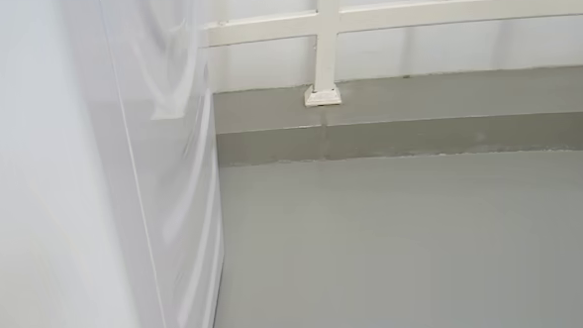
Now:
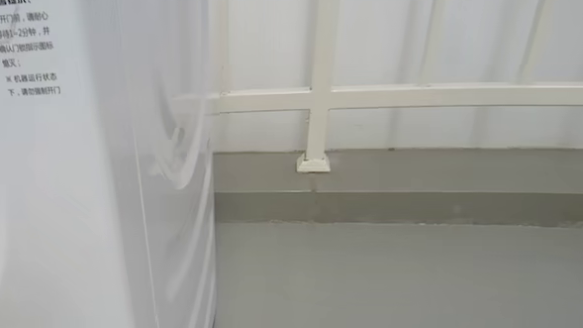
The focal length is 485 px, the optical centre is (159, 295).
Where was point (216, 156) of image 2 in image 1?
[217, 94]
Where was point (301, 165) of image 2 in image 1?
[309, 98]
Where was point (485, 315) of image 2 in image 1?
[515, 247]
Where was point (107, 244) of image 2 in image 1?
[83, 171]
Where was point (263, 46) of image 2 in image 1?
out of view
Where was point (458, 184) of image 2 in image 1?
[482, 109]
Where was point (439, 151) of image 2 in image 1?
[460, 75]
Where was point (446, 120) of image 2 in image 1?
[467, 40]
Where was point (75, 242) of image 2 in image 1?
[46, 171]
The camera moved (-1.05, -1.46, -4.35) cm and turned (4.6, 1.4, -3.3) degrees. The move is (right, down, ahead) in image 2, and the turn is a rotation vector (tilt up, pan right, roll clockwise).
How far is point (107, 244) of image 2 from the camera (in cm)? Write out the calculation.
In image 1: (83, 171)
Lens distortion: small
With the camera's turn undone = (83, 171) rotated by (-4.6, -1.4, 3.3) degrees = (78, 207)
Parallax in y = 207 − 244 = -37 px
Pixels from centre = 207 − 295 = -88 px
Depth = (focal length × move down − pixels from centre × move ahead) / parallax = (485 × (-1.46) − (-88) × (-4.35)) / (-37) = (-708.1 − 382.8) / (-37) = -1090.9 / (-37) = 29.5 cm
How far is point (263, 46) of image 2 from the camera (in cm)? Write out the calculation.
In image 1: out of view, so can't triangulate
Depth ≈ 93.9 cm
